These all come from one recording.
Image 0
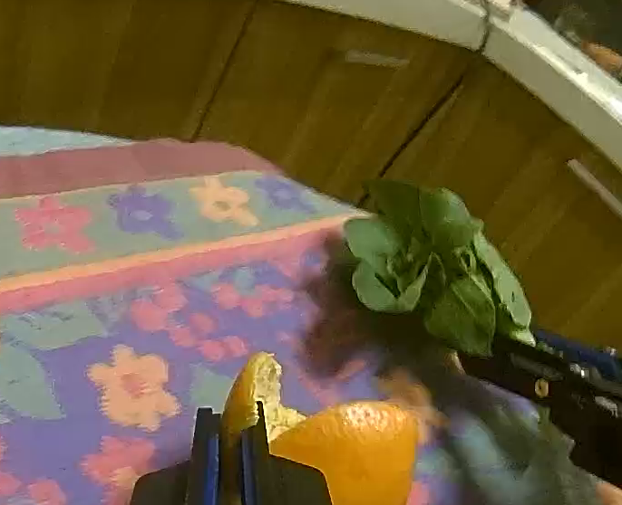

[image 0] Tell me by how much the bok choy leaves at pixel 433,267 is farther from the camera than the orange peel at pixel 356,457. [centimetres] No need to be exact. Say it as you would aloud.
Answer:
eight centimetres
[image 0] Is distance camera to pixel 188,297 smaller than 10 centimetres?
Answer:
no
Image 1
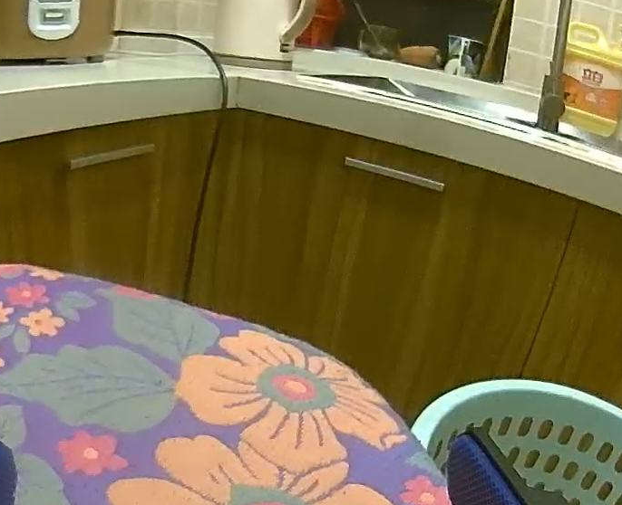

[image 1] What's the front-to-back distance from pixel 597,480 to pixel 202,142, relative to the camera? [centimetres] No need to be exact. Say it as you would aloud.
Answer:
thirty-seven centimetres
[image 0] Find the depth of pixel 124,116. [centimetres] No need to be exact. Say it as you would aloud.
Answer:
thirty-four centimetres
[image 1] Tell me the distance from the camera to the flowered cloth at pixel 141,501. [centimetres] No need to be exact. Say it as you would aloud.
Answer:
twenty centimetres
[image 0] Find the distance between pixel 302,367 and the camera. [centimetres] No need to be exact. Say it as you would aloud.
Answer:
nineteen centimetres
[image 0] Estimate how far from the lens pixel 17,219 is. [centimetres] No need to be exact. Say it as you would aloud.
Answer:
eighteen centimetres
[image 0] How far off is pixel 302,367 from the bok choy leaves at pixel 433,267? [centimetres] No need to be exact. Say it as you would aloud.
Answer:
six centimetres
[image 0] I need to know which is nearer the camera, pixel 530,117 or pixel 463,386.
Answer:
pixel 463,386
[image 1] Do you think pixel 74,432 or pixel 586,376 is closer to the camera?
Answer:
pixel 74,432
